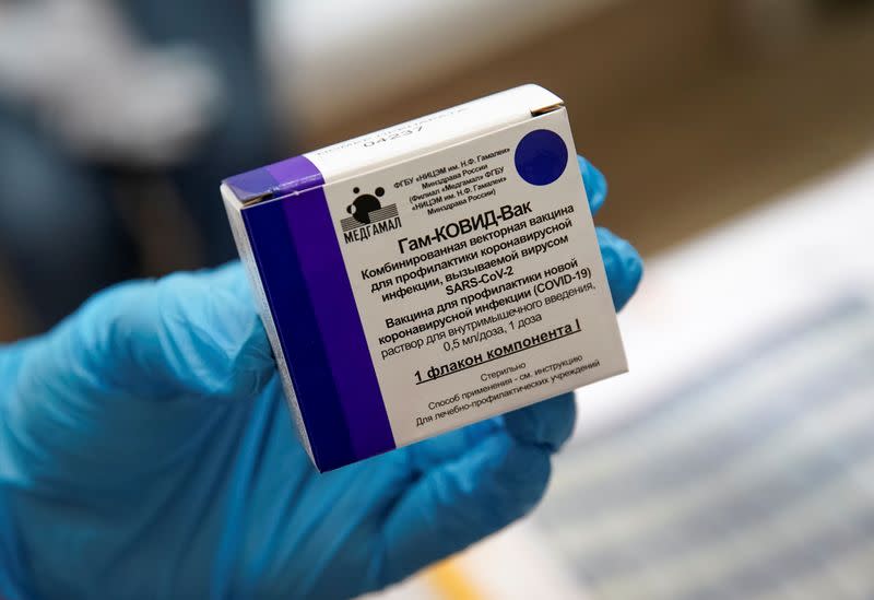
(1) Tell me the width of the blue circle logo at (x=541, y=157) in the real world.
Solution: 0.010 metres
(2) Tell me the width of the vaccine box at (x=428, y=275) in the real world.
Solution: 0.061 metres
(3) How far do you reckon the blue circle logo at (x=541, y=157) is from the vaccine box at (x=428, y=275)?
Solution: 0.029 metres
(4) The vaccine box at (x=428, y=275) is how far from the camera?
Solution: 0.264 metres
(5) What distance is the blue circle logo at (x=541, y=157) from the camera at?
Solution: 0.263 metres
